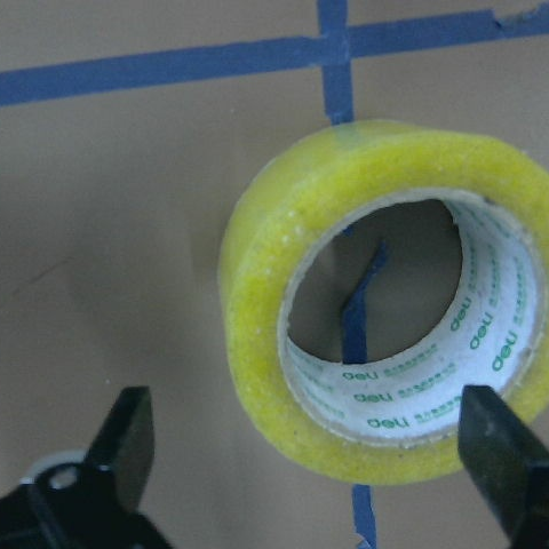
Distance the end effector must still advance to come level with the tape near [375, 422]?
1.7cm
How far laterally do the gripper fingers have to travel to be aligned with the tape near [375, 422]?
2.4cm to the right
